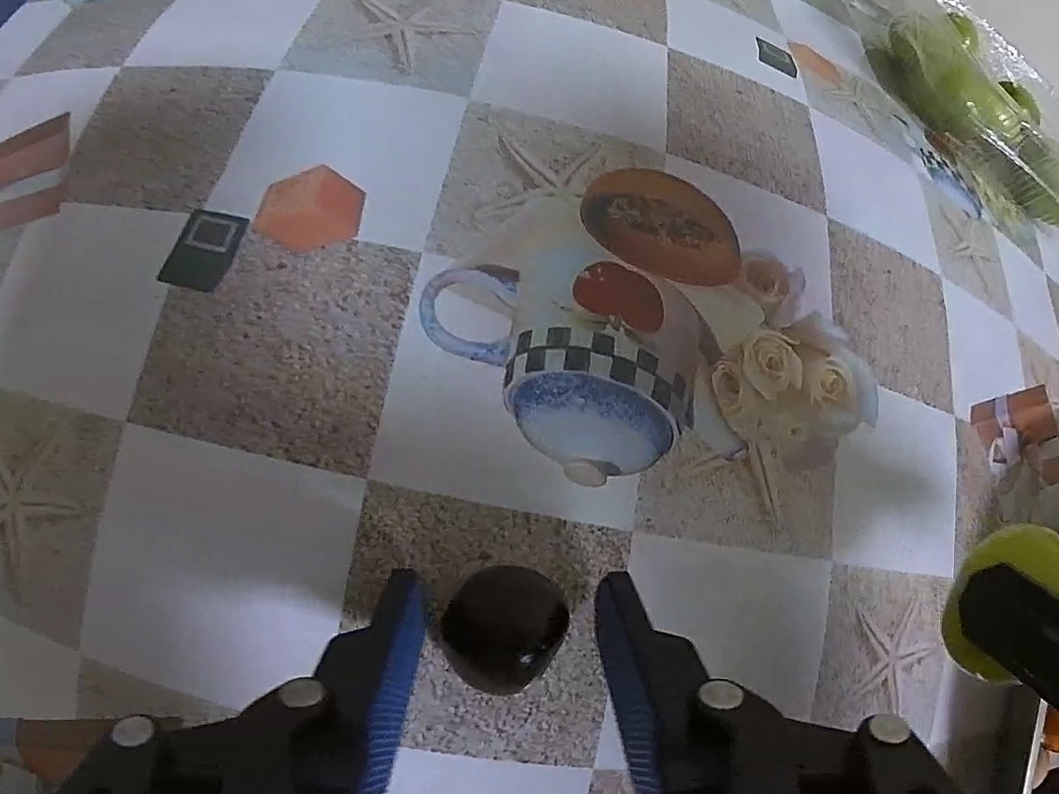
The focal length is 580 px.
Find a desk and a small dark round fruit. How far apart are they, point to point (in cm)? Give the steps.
Desk: pixel (271, 374), depth ≈ 13.2 cm
Small dark round fruit: pixel (507, 639), depth ≈ 10.7 cm
Difference in the image plane ≈ 7.9 cm
Depth difference = 13.2 - 10.7 = 2.5 cm
Straight-line distance = √(difference in the image plane² + depth difference²) = √(7.9² + 2.5²) = 8.3 cm
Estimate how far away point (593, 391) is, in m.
0.145
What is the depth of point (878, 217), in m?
0.181
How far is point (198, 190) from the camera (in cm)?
13.8
